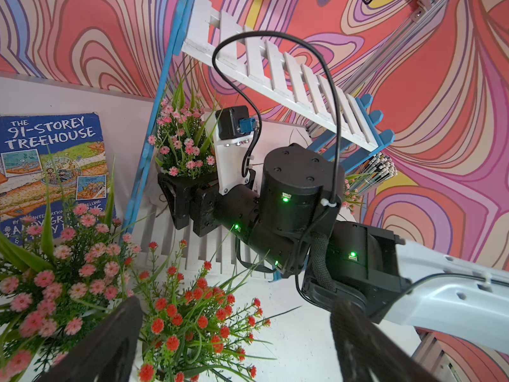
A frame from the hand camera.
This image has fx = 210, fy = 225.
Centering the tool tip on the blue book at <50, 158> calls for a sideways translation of 274mm left.
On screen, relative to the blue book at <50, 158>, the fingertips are lower.
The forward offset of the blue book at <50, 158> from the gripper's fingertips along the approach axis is 241mm.
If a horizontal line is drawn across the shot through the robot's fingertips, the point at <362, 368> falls below it.
